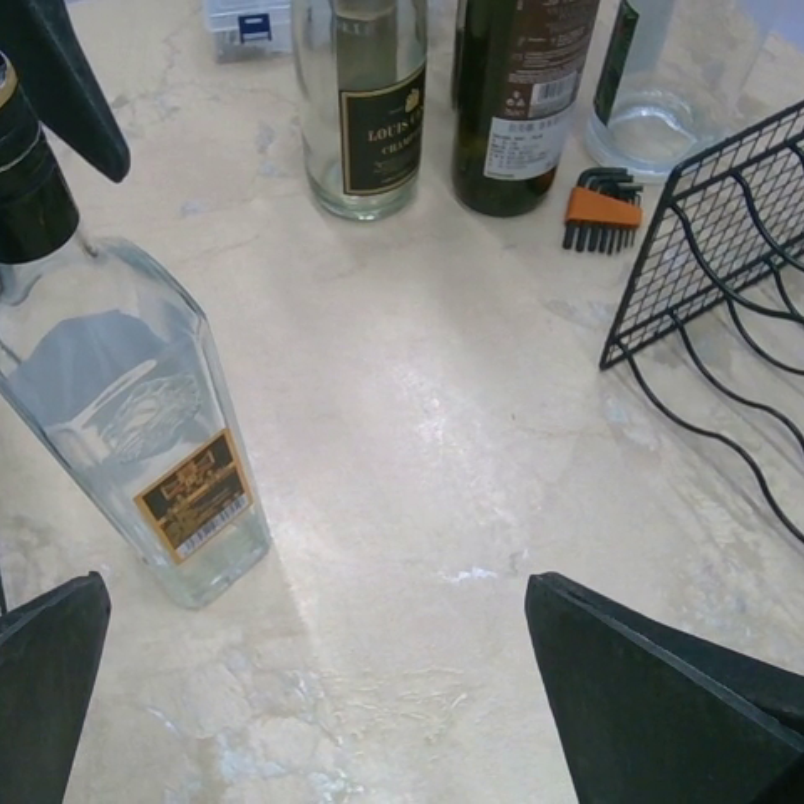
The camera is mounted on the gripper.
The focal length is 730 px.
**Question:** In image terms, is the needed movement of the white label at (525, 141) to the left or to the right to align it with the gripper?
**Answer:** left

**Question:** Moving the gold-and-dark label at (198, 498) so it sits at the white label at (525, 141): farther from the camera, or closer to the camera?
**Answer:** farther

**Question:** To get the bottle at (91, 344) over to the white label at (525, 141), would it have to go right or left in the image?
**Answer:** right

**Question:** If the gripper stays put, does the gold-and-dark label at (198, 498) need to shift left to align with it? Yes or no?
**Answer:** no

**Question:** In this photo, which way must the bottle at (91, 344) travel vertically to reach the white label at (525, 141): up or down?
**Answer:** up

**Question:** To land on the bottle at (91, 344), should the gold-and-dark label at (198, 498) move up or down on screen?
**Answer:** up

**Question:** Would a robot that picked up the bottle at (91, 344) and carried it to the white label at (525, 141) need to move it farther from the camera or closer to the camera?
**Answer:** farther

